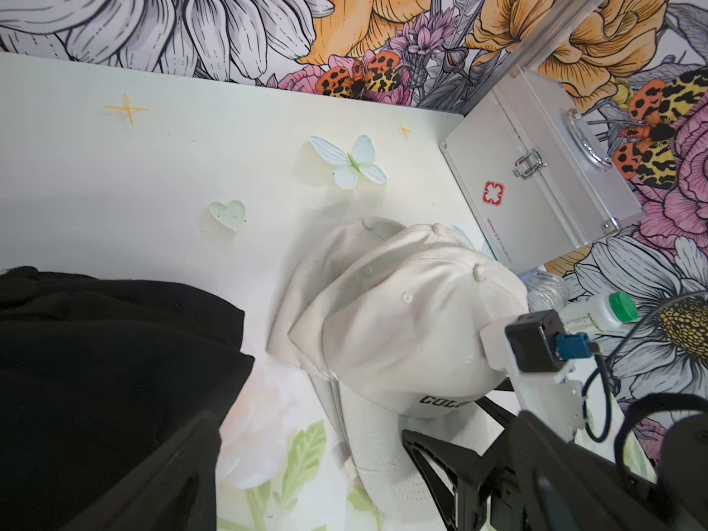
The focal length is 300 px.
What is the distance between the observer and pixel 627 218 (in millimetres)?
386

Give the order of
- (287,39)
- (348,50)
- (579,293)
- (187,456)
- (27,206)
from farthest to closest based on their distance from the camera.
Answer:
(579,293) > (348,50) > (287,39) > (27,206) > (187,456)

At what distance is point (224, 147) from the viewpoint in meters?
0.344

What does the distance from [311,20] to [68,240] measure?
0.334 meters

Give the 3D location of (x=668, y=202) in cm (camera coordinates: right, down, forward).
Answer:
(49.0, -9.2, 44.7)

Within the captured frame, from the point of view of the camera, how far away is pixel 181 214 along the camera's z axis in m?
0.295

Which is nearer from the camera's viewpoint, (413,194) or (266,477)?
(266,477)

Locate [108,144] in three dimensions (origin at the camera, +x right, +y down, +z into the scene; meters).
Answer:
(-0.226, -0.105, 0.291)

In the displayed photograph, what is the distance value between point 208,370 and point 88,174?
8.79 inches

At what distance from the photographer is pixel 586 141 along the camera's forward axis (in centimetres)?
39.8

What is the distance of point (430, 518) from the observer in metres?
0.289

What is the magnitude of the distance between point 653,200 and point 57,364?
0.695 m

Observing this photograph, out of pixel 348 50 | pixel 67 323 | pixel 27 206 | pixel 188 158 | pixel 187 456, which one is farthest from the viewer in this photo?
pixel 348 50

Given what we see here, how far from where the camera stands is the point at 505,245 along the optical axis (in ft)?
1.554

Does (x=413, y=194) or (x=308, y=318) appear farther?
(x=413, y=194)

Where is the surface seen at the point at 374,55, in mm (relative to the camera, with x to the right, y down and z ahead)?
(31, -295, 447)

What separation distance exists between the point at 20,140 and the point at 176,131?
11.5 cm

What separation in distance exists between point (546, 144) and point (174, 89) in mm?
465

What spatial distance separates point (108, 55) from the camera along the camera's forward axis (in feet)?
1.060

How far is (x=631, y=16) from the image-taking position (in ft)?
1.443

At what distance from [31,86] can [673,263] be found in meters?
0.824

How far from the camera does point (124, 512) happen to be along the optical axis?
65 millimetres

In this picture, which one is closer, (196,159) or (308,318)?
(308,318)
